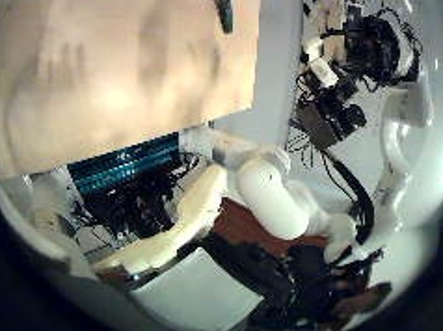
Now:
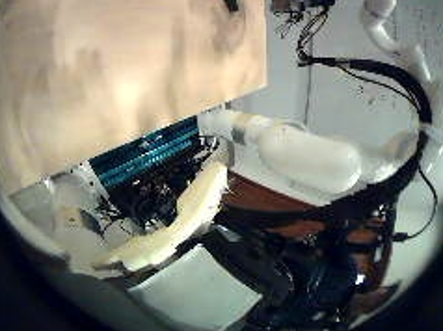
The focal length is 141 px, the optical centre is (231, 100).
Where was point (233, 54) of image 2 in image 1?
[221, 74]
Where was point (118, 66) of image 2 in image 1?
[106, 72]
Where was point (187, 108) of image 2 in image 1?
[171, 123]
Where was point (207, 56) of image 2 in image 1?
[196, 73]
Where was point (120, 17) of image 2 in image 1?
[116, 22]
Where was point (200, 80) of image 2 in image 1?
[186, 96]
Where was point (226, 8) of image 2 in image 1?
[221, 27]
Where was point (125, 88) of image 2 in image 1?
[110, 96]
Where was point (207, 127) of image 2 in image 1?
[188, 144]
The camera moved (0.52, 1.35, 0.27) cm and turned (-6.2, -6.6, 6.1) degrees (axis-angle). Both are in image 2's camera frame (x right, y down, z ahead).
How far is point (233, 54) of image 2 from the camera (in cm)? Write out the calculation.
In image 1: (221, 74)
Lens distortion: small
Corrected for the turn = (221, 74) rotated by (6.2, 6.6, -6.1) degrees = (234, 58)
Parallax in y = 58 − 54 = 4 px, too small to triangulate
Depth by eye ≈ 47.8 cm
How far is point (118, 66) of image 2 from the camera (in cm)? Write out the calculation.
In image 1: (106, 72)
Lens distortion: too large to triangulate
Depth by eye ≈ 21.5 cm
